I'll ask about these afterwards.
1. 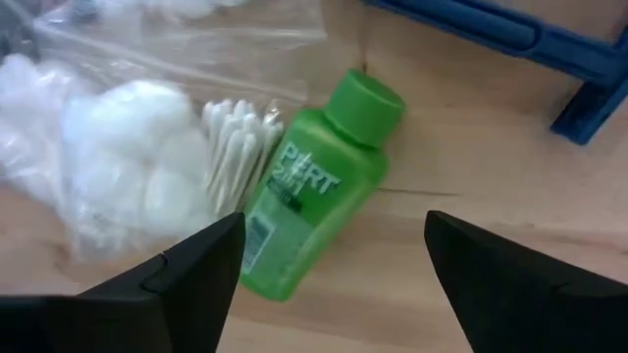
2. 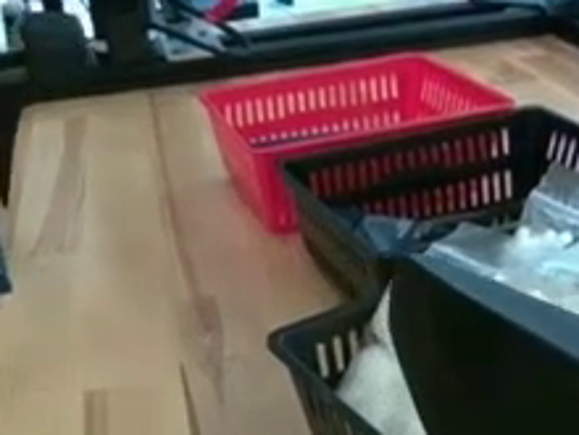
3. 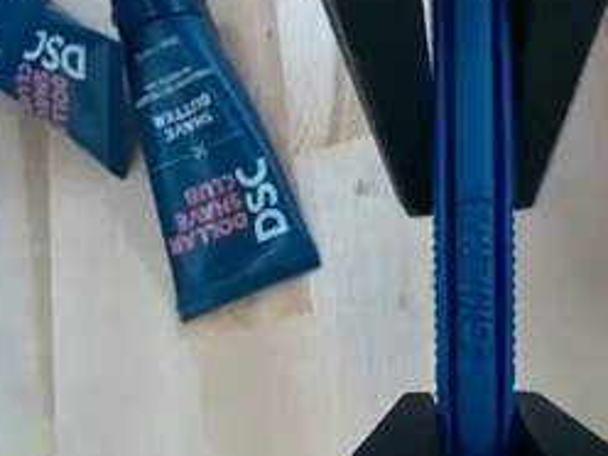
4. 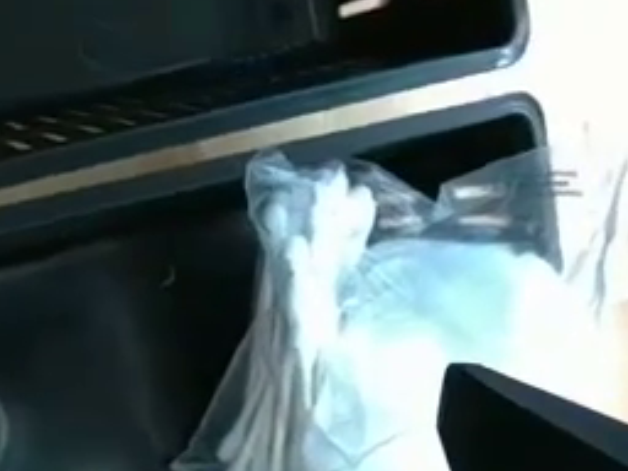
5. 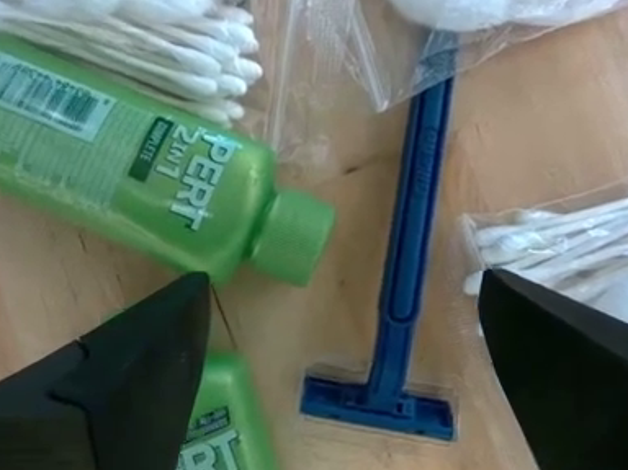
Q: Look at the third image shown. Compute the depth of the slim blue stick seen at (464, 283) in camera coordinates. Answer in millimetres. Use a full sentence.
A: The slim blue stick seen at (464, 283) appears at a camera distance of 96 millimetres.
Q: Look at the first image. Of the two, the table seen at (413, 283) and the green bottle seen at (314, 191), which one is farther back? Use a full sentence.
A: Of the two, the table seen at (413, 283) and the green bottle seen at (314, 191), the farther is the table.
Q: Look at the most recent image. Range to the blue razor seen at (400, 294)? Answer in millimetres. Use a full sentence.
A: The estimated depth of the blue razor seen at (400, 294) from the camera is 136 millimetres.
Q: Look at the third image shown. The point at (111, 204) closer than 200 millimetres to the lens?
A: No
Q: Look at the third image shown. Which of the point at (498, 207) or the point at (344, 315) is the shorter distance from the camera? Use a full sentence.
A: When the point at (498, 207) and the point at (344, 315) are compared by distance to the camera, the closer is the point at (498, 207).
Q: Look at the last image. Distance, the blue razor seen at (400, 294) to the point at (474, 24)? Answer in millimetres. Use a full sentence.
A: The segment joining the blue razor seen at (400, 294) and the point at (474, 24) has a length of 70 millimetres.
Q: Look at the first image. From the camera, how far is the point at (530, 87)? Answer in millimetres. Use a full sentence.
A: The distance from the camera to the point at (530, 87) is 97 millimetres.
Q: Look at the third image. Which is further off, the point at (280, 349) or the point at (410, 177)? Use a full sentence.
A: Out of the point at (280, 349) and the point at (410, 177), the one further from the camera is the point at (280, 349).
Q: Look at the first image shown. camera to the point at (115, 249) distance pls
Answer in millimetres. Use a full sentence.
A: The distance between the lens and the point at (115, 249) is 143 millimetres.
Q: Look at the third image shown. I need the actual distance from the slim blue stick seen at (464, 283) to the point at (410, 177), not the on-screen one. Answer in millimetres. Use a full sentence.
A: The slim blue stick seen at (464, 283) and the point at (410, 177) sit about 20 millimetres from each other.
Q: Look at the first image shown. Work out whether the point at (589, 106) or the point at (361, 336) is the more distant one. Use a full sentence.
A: Between the point at (361, 336) and the point at (589, 106), the one that lies farther from the camera is the point at (361, 336).
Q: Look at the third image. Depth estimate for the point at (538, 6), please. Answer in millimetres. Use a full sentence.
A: The point at (538, 6) has a depth from the camera of 99 millimetres.
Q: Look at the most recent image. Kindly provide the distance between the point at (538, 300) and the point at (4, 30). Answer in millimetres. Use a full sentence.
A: Measured in 3D, the distance from the point at (538, 300) to the point at (4, 30) is 133 millimetres.
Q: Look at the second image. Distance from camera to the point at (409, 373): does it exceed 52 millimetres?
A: Yes
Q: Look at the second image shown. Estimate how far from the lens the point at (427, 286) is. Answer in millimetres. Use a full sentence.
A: The point at (427, 286) appears at a camera distance of 107 millimetres.
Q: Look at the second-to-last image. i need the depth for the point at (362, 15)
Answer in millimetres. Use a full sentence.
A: The depth at the point at (362, 15) is 215 millimetres.
